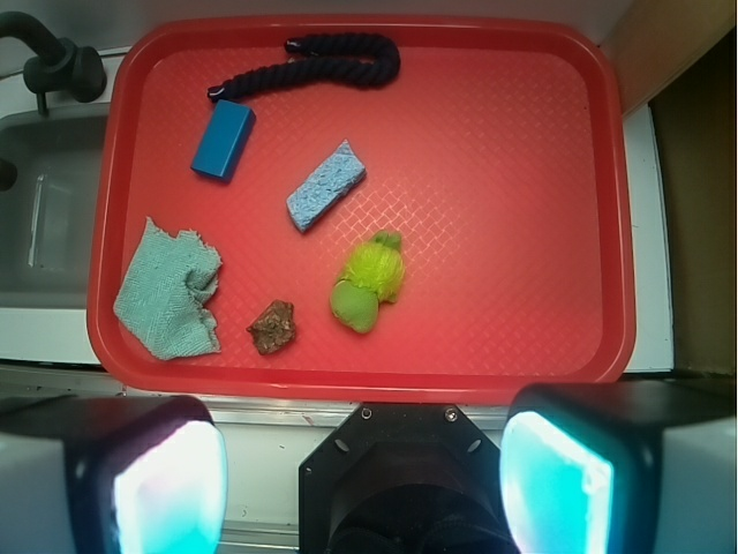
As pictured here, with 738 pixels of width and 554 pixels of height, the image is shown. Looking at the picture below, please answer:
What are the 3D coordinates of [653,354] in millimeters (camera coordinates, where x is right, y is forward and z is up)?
(253, 300, -60)

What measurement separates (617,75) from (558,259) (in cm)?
17.1

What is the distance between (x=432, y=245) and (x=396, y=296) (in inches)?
2.03

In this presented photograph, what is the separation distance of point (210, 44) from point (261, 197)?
15.1cm

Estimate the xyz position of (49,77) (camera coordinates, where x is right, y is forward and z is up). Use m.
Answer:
(-0.262, 0.301, 0.178)

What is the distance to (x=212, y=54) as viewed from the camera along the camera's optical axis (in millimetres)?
327

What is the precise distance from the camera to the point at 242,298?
1.006 ft

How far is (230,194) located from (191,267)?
2.66 inches

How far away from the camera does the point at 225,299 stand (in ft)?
1.007

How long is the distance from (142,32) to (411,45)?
0.804 ft

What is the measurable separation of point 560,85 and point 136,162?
375mm

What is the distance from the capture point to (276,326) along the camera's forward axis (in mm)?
287

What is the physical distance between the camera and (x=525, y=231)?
1.008ft

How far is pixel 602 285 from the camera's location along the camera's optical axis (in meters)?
0.302

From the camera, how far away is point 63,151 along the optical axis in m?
0.331

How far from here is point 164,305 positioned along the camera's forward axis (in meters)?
0.297

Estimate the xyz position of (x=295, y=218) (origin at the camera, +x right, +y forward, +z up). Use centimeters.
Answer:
(-4.3, 30.0, 5.0)

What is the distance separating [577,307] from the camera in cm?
30.1
